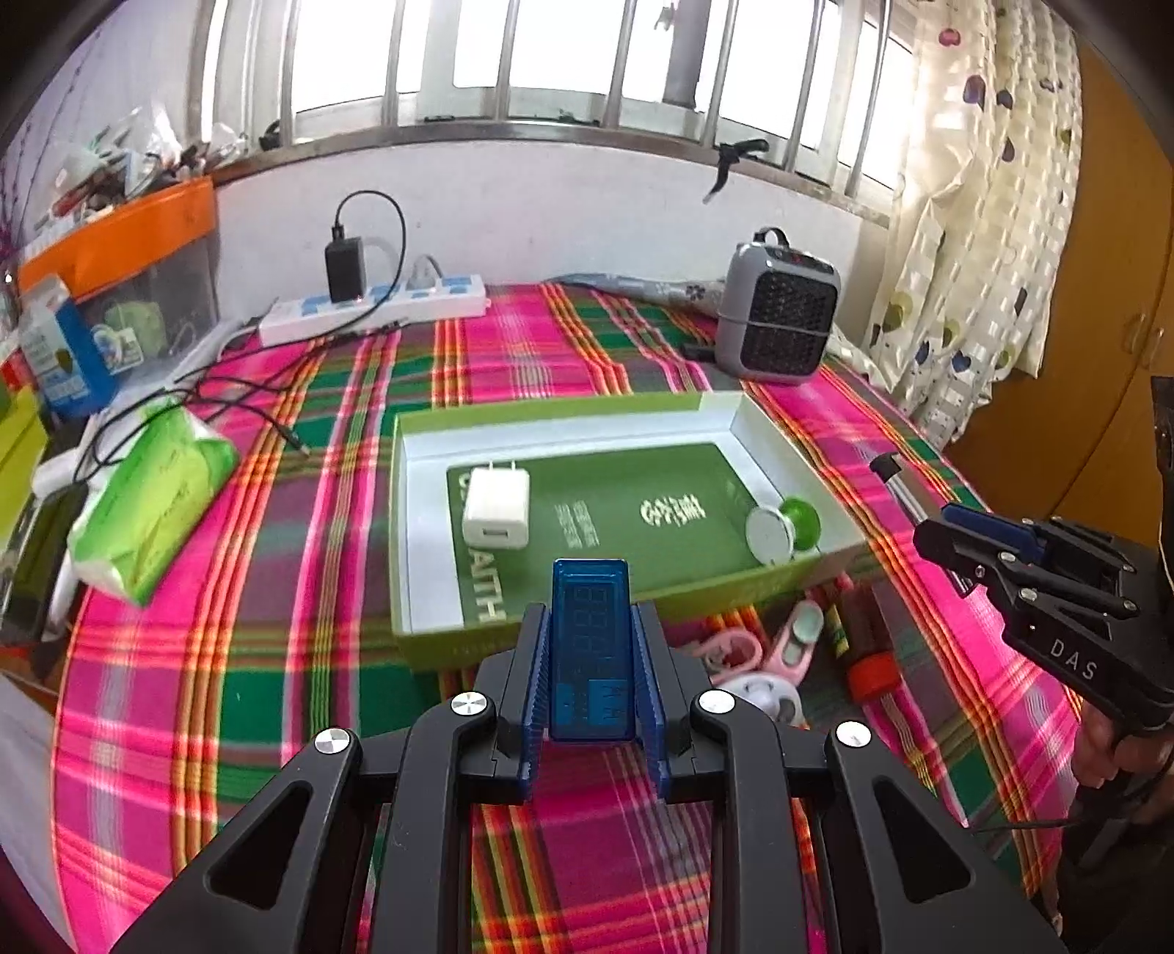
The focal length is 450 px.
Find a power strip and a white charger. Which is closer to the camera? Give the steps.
Power strip: at (375, 309), depth ≈ 40.1 cm
White charger: at (497, 508), depth ≈ 22.3 cm
Compare the depths: 22.3 < 40.1
Closer to the camera: white charger
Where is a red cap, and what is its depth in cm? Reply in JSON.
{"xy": [873, 679], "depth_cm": 17.0}
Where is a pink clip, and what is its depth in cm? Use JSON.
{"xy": [797, 639], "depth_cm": 18.8}
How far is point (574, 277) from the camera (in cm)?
54.2
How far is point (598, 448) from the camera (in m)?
0.297
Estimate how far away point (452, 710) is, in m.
0.074
